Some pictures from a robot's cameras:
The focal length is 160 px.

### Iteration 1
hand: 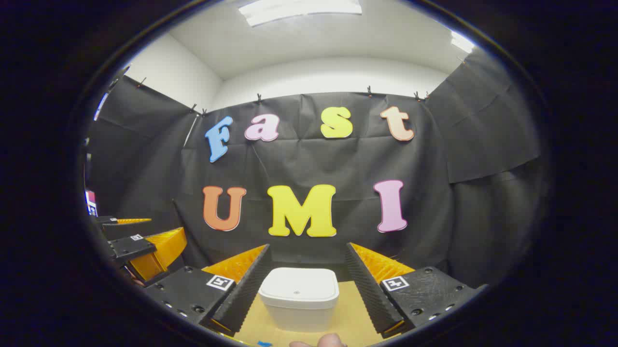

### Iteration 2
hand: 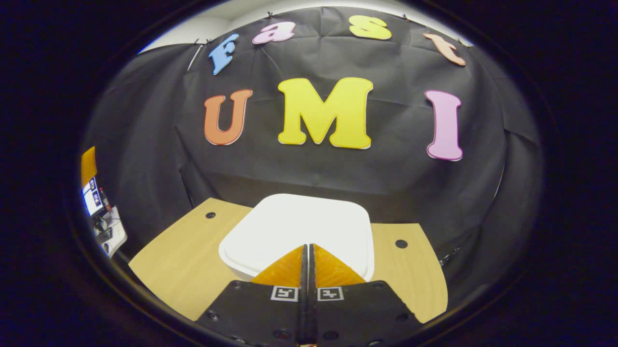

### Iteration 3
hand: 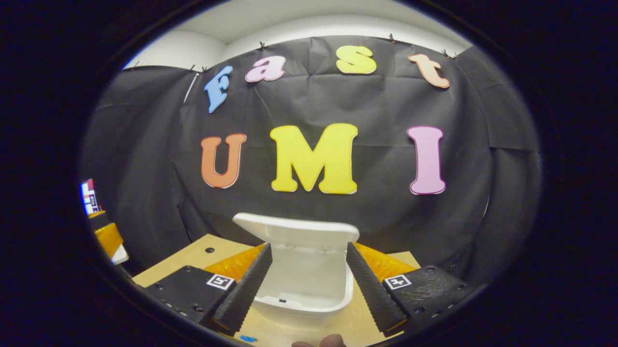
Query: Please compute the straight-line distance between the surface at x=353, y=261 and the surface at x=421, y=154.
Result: The 3D distance between the surface at x=353, y=261 and the surface at x=421, y=154 comes to 54.7 cm.
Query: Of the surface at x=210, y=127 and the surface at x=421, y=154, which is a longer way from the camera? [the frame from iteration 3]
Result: Ranking the surface at x=210, y=127 and the surface at x=421, y=154 by depth, the farther comes out as the surface at x=210, y=127.
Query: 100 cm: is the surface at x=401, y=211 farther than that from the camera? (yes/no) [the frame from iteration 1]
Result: No
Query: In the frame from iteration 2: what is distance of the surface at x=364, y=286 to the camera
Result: The z-distance from the camera to the surface at x=364, y=286 is 7.0 cm.
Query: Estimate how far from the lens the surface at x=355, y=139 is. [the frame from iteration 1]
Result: The surface at x=355, y=139 lies at roughly 78.4 cm from the camera.
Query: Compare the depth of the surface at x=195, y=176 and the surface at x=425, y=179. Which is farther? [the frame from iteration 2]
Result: Of the surface at x=195, y=176 and the surface at x=425, y=179, the camera is farther from the surface at x=195, y=176.
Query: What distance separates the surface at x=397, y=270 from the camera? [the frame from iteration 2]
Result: The camera sees the surface at x=397, y=270 at a depth of 36.2 cm.
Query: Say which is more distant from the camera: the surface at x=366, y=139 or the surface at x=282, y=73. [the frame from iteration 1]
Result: Out of the surface at x=366, y=139 and the surface at x=282, y=73, the one further from the camera is the surface at x=282, y=73.
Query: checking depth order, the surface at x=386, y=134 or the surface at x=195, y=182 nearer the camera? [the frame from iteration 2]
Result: Looking at the surface at x=386, y=134 and the surface at x=195, y=182, the camera sits closer to the surface at x=386, y=134.
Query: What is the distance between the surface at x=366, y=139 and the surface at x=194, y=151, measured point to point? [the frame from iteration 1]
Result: The surface at x=194, y=151 lies at a distance from the surface at x=366, y=139 of about 112.4 cm.
